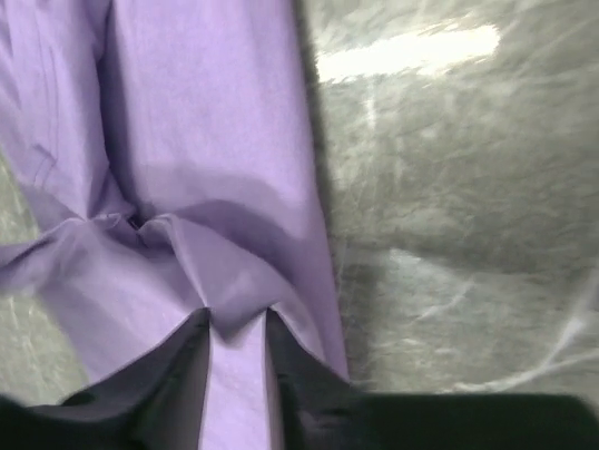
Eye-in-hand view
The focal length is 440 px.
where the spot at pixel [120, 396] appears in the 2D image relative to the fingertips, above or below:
Below
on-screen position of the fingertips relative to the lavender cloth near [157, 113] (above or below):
Below
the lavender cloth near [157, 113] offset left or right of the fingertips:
Left by 38 mm
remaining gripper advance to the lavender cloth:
96 mm
